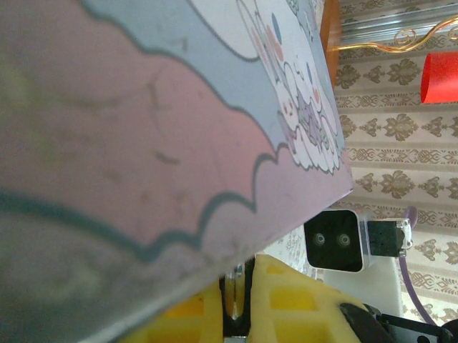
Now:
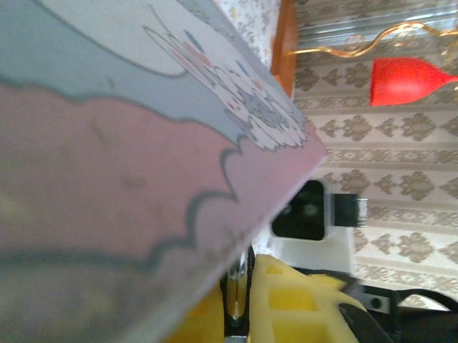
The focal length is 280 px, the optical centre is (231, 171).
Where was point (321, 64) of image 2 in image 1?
[363, 61]
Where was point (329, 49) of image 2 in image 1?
[375, 44]
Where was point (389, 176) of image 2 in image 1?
[436, 178]
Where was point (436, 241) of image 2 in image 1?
out of view
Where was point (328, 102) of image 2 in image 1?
[369, 100]
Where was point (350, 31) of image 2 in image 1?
[397, 25]
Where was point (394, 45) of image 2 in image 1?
[449, 38]
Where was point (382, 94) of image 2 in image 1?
[434, 90]
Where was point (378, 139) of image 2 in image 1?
[424, 139]
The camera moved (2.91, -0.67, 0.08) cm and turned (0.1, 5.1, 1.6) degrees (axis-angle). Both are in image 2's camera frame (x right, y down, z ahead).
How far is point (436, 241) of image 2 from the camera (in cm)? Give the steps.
Match in image 1: out of view, so can't triangulate
Estimated depth ~ 61.7 cm
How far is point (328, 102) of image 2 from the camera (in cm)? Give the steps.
Match in image 1: (369, 100)
Lens distortion: small
Without the rotation = (369, 100) rotated by (-0.1, -5.1, -1.6) degrees = (337, 100)
Disparity in x = 337 - 328 = 9 px, too small to triangulate
Estimated depth ~ 74.6 cm
